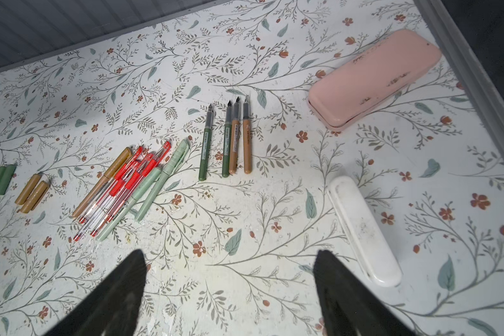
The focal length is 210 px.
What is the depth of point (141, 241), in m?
0.323
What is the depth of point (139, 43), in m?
0.494
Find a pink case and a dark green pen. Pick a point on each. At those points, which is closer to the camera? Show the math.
Pink case: at (344, 96), depth ≈ 28.8 cm
Dark green pen: at (209, 111), depth ≈ 36.6 cm
Depths: 28.8 < 36.6
Closer to the camera: pink case
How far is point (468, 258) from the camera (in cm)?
22.1
